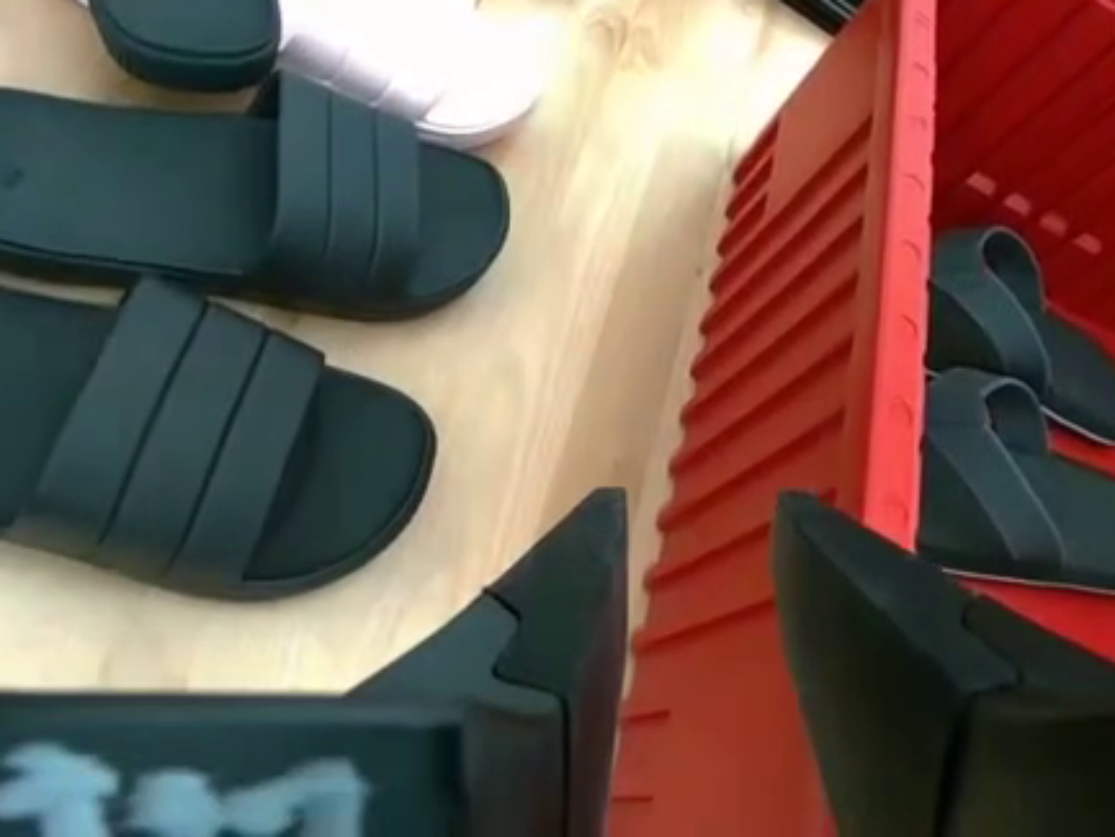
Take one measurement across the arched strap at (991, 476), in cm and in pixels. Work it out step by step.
Physical size ≈ 9.4 cm
Opposite edges: (978, 371), (1000, 539)
Size in pixels = sqrt((1000 - 978)^2 + (539 - 371)^2) = 169 px
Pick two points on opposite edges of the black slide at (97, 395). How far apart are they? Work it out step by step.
Physical size ≈ 8.7 cm
Opposite edges: (54, 551), (124, 300)
Size in pixels = sqrt((124 - 54)^2 + (551 - 300)^2) = 261 px
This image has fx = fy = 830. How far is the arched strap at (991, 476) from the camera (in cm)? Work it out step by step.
Distance = focal length * physical size / size in pixels = 830 * 9.4 / 169 = 46.2 cm
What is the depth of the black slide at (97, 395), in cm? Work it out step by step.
Distance = focal length * physical size / size in pixels = 830 * 8.7 / 261 = 27.7 cm
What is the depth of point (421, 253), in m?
0.396
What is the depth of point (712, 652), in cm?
31.3
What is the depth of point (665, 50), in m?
0.578
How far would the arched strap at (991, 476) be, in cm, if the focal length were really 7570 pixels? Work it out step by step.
Distance = focal length * physical size / size in pixels = 7570 * 9.4 / 169 = 421.1 cm
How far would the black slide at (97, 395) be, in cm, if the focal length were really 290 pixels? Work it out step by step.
Distance = focal length * physical size / size in pixels = 290 * 8.7 / 261 = 9.7 cm
